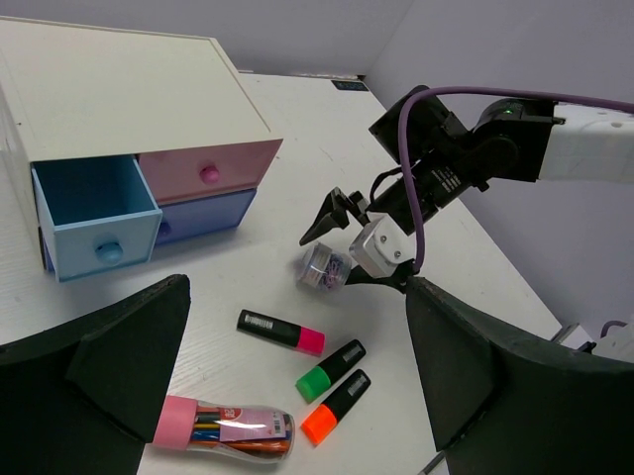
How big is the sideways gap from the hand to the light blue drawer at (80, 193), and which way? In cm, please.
That's 20.1 centimetres left.
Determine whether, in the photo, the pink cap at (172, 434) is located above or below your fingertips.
In the photo, the pink cap at (172, 434) is below the fingertips.
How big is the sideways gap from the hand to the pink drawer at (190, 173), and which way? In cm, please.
That's 11.3 centimetres left.
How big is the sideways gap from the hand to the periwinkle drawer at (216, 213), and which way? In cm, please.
That's 10.8 centimetres left.
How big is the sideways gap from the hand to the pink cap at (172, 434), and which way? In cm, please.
That's 11.0 centimetres left.
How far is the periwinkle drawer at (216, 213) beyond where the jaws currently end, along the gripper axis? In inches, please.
Estimated 9.4 inches.
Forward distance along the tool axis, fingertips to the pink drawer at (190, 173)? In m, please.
0.210 metres ahead.
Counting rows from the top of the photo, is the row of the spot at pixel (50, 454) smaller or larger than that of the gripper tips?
The row number is larger for the spot at pixel (50, 454).
